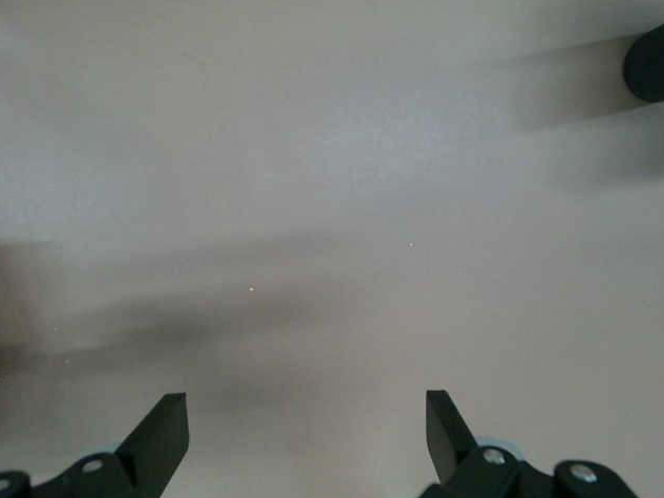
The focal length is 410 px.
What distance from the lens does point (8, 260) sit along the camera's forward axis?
604mm

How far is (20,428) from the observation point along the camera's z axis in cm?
64.7

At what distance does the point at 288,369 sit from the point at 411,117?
413 mm

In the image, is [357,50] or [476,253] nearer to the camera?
[357,50]

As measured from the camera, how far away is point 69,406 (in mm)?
641

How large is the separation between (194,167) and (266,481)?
1.676 feet

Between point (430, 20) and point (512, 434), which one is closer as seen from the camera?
point (430, 20)

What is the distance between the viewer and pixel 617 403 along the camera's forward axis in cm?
62.5

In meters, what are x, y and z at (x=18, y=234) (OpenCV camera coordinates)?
(-0.465, -0.022, 0.598)

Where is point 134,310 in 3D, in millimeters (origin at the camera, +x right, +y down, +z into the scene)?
(-300, 94, 614)

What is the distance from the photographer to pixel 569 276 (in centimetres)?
59.4

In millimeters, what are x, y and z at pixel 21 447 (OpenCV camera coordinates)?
(-503, 321, 653)

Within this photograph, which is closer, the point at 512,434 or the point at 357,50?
the point at 357,50

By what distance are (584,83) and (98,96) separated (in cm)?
67.4

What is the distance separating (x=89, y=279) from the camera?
60.8 centimetres

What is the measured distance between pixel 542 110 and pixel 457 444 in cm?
56.8

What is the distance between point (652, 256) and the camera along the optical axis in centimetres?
58.7

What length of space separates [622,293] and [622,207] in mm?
129

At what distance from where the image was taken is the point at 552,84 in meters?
0.55

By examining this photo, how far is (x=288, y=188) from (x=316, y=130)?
0.09 m

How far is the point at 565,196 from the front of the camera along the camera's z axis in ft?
1.89
